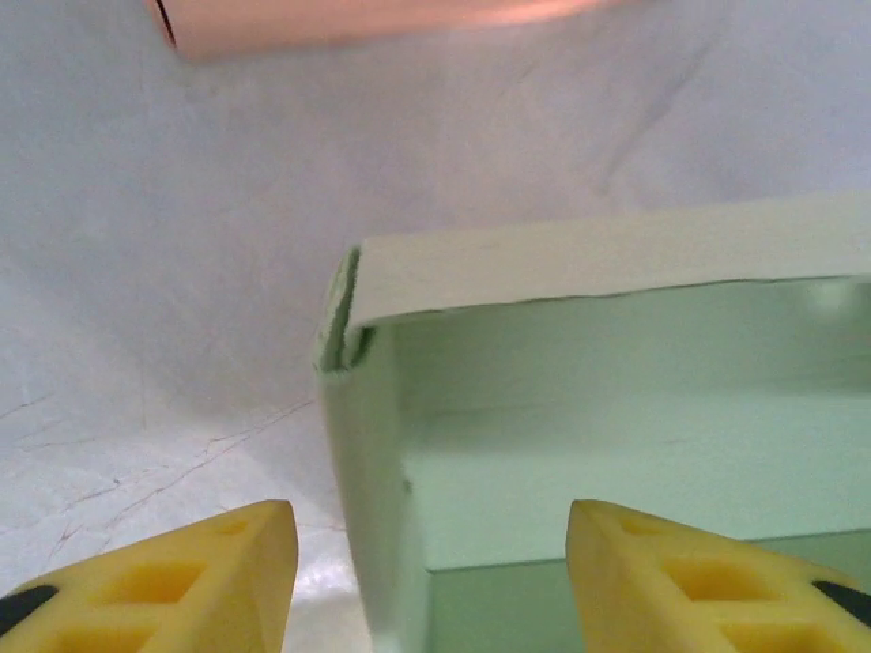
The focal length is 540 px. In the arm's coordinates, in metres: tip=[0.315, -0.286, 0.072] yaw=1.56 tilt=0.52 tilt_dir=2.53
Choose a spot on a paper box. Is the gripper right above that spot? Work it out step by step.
Paper box: pixel (204, 27)
Spot straight below the gripper: (367, 451)
Offset right in the picture ≈ -0.038 m
Offset up in the picture ≈ 0.100 m
Picture right, in the arm's axes = (cos(yaw), sin(yaw)) = (cos(1.56), sin(1.56)) = (0.011, 1.000)
Picture up, in the arm's axes = (-sin(yaw), cos(yaw)) = (-1.000, 0.011)
Move = offset right × picture right + offset up × picture up = -0.038 × (0.011, 1.000) + 0.100 × (-1.000, 0.011) = (-0.100, -0.037) m
Target = tip + move = (0.315, -0.286) + (-0.100, -0.037) = (0.215, -0.323) m
Distance to move = √((-0.100)² + (-0.037)²) = 0.107 m
Lined up (within 0.02 m)? 0.107 ≥ 0.02, so no
